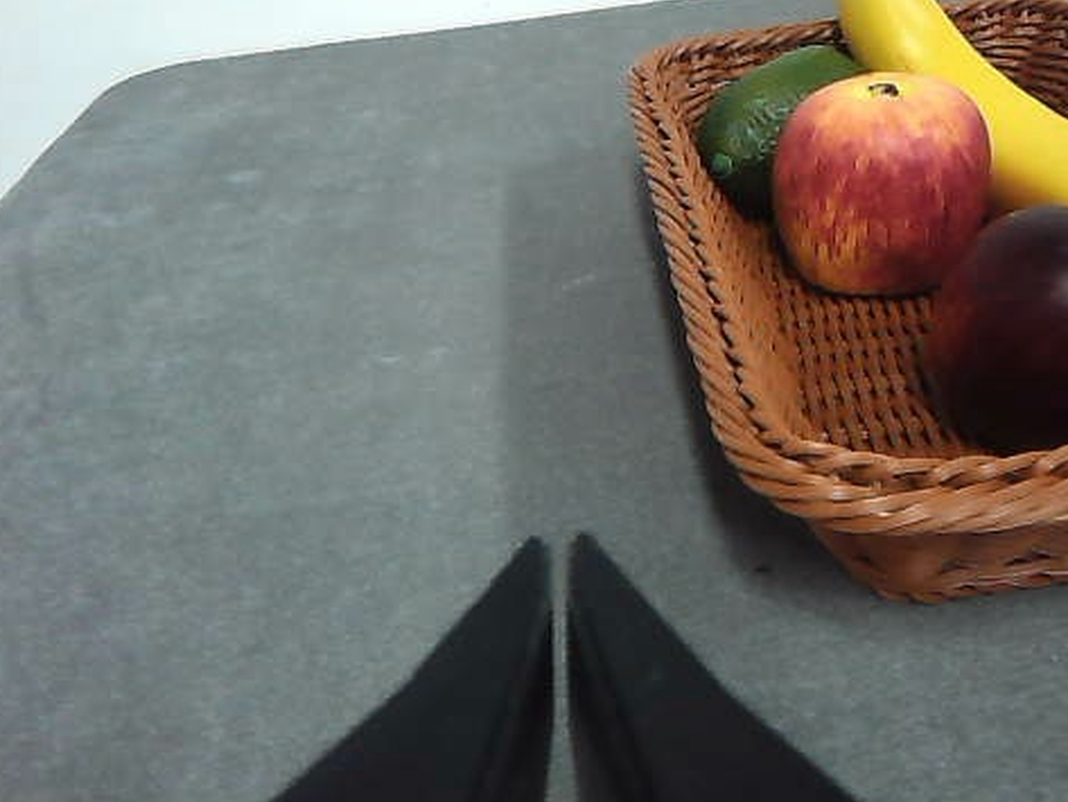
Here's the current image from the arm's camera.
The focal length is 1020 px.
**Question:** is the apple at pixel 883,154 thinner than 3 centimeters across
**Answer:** No

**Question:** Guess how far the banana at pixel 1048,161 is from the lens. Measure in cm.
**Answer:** 34.0 centimeters or so.

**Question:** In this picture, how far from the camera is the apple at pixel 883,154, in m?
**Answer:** 0.314 meters, roughly.

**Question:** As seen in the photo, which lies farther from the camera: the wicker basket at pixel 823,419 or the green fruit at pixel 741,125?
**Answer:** The green fruit is the farther one.

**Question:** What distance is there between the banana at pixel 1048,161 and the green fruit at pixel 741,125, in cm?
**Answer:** I'd say 10.4 centimeters.

